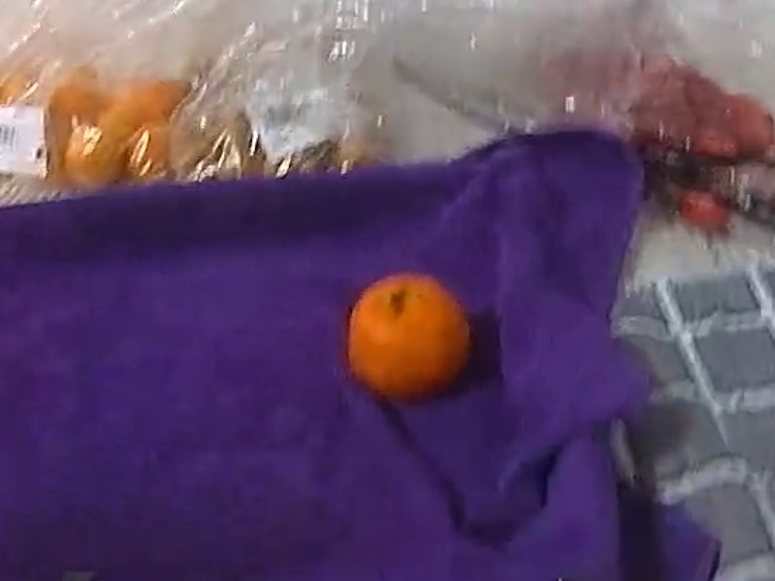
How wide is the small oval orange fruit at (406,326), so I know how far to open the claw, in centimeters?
4.2cm.
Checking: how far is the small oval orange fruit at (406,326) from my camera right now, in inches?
11.4in.
